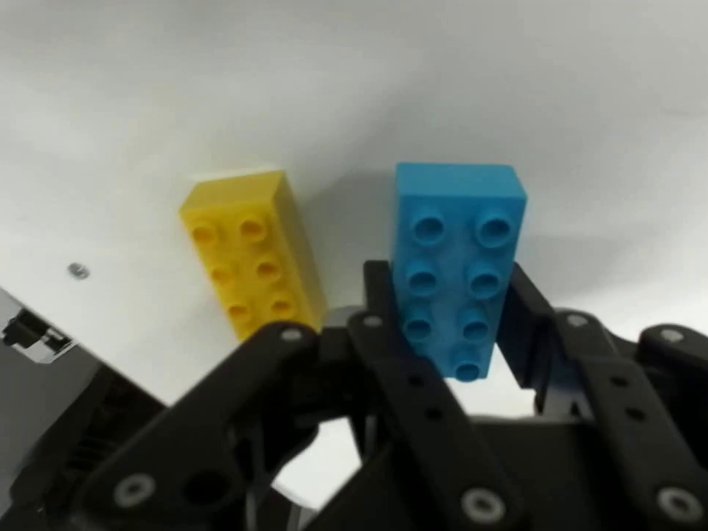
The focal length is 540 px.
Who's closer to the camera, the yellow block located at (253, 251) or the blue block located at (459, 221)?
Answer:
blue block
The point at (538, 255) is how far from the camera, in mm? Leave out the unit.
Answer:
187
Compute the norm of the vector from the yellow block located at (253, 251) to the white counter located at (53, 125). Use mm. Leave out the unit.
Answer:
80
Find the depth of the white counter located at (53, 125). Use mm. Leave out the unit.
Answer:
176
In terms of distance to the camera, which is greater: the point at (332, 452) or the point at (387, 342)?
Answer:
point at (332, 452)
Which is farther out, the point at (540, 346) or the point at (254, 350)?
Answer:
point at (540, 346)
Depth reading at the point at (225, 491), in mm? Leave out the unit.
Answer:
81
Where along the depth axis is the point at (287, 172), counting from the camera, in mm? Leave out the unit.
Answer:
178
